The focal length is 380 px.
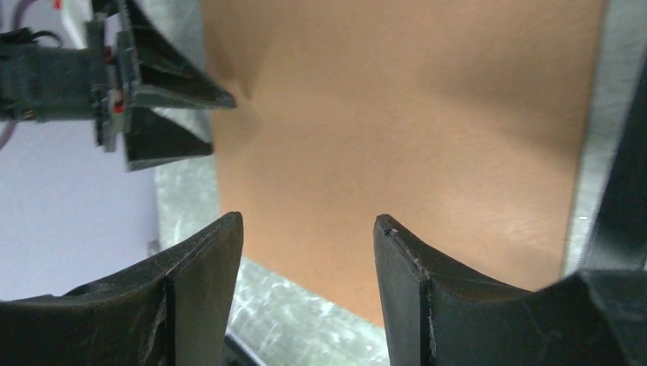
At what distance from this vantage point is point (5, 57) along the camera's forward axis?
0.26 metres

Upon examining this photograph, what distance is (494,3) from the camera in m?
0.18

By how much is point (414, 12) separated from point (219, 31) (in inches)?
7.70

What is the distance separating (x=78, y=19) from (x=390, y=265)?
348 mm

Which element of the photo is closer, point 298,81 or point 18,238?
point 298,81

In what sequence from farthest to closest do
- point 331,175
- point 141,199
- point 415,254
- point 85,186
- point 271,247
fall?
point 141,199, point 85,186, point 271,247, point 331,175, point 415,254

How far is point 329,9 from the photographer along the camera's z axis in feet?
0.80

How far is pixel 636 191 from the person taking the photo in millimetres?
157

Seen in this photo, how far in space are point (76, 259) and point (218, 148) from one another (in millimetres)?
280

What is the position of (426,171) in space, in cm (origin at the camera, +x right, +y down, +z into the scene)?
(6.1, -0.7, 22.2)

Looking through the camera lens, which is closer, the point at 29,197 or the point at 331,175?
the point at 331,175

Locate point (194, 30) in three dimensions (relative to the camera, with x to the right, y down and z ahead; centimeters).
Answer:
(-12.5, -14.7, 35.9)

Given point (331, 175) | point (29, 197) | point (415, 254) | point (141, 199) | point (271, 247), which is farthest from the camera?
point (141, 199)

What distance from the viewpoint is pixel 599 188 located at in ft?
0.54

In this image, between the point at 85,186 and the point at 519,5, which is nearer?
the point at 519,5

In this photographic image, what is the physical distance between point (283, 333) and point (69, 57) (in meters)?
0.30

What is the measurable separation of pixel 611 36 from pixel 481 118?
0.06 m

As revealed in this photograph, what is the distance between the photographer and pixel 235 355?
43.0 cm

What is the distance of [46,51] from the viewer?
0.27 meters

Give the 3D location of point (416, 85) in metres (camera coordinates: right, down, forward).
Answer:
(0.053, -0.055, 0.213)

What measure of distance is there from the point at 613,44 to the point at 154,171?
506 mm

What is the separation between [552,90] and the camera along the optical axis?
16.9 cm

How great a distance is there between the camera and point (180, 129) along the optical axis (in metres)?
0.37
